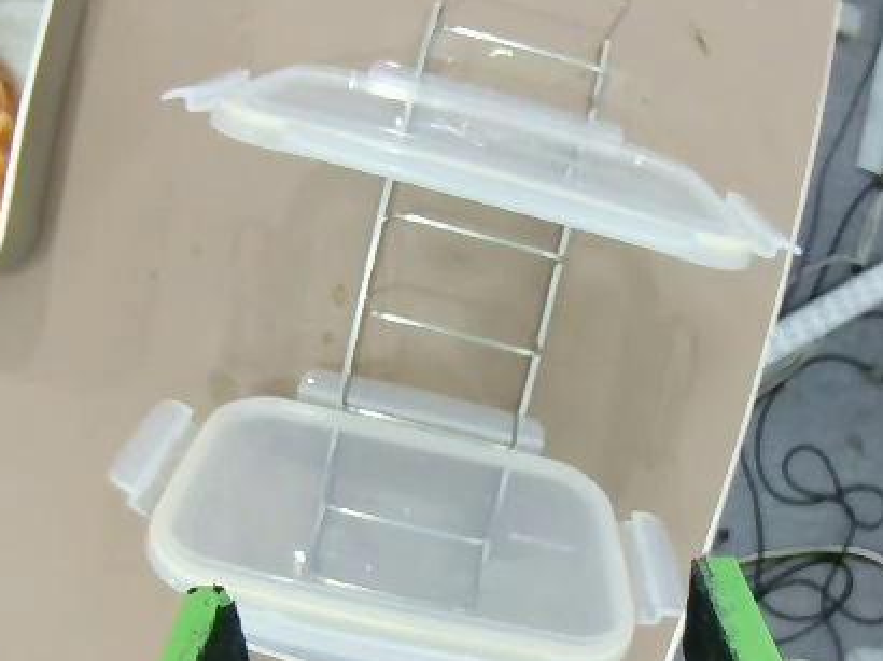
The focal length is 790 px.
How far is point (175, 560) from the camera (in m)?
0.256
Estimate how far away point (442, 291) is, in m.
0.385
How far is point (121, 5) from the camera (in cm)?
34.2
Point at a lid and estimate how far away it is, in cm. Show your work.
Location: (332, 517)
Edges: (170, 477), (629, 592)
Size in pixels = √((629 - 170)² + (592 - 477)²) = 473 px
True size ≈ 18.7 cm
Depth = focal length × true size / size in pixels = 790 × 18.7 / 473 = 31.2 cm
